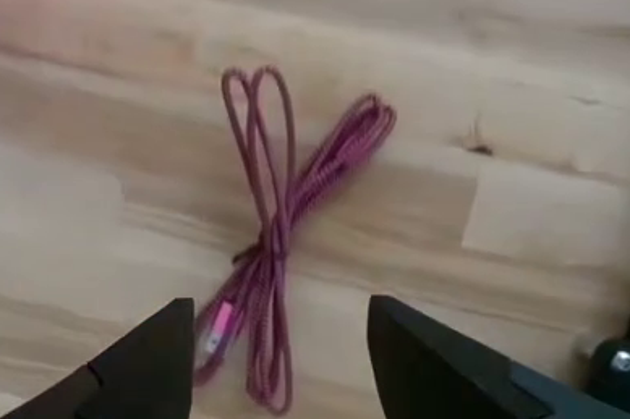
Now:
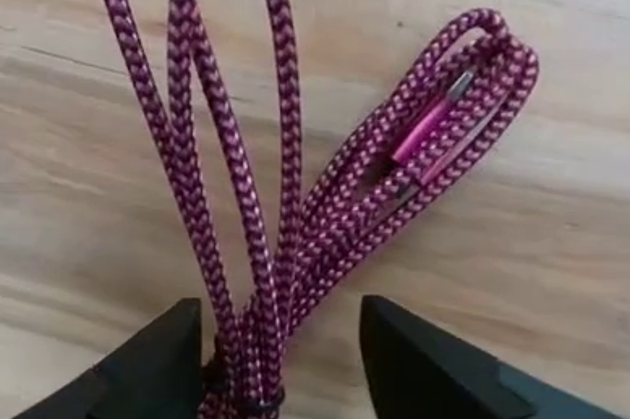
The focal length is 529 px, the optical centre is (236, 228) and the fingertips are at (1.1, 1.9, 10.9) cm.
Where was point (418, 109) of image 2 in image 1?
[345, 136]
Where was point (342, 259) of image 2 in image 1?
[313, 198]
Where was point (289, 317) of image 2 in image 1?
[291, 222]
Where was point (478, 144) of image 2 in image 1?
[371, 149]
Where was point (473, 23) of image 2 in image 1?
[368, 97]
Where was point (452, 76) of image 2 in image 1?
[359, 122]
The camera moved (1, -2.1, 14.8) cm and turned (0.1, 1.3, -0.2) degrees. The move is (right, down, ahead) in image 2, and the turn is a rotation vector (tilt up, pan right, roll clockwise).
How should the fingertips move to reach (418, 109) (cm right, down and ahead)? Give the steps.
Same point in image 1: (345, 136)
Lens distortion: small
Without the rotation = (345, 136) rotated by (-0.1, -1.3, 0.2) degrees = (333, 138)
Parallax in x = 333 − 418 = -85 px
Pixels from centre = 333 − 236 = 97 px
Depth = (focal length × move right − pixels from centre × move ahead) ÷ parallax = (529 × 1 − 97 × 14.8) ÷ (-85) = (529 − 1435.6) ÷ (-85) = -906.6 ÷ (-85) = 10.7 cm
Right of the camera = (x − centre x) × depth ÷ focal length = (418 − 236) × 10.7 ÷ 529 = 3.7 cm
Down from the camera = (y − centre y) × depth ÷ focal length = (109 − 228) × 10.7 ÷ 529 = -2.4 cm
From the fingertips = (right, down, depth) − fingertips = (3.7, -2.4, 10.7) − (1.1, 1.9, 10.9) = (2.6, -4.3, -0.2) cm
Between the fingers? no
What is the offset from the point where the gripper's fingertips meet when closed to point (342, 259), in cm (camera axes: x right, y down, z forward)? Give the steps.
Same point in image 1: (313, 198)
Lens distortion: small
Without the rotation = (313, 198) rotated by (-0.1, -1.3, 0.2) degrees = (301, 199)
Parallax in y = 199 − 259 = -60 px
Pixels from centre = 199 − 228 = -29 px
Depth = (focal length × move down − pixels from centre × move ahead) ÷ parallax = (529 × (-2.1) − (-29) × 14.8) ÷ (-60) = (-1110.9 − (-429.2)) ÷ (-60) = -681.7 ÷ (-60) = 11.4 cm
Right of the camera = (x − centre x) × depth ÷ focal length = (342 − 236) × 11.4 ÷ 529 = 2.3 cm
Down from the camera = (y − centre y) × depth ÷ focal length = (259 − 228) × 11.4 ÷ 529 = 0.7 cm
From the fingertips = (right, down, depth) − fingertips = (2.3, 0.7, 11.4) − (1.1, 1.9, 10.9) = (1.2, -1.2, 0.5) cm
Between the fingers? maybe
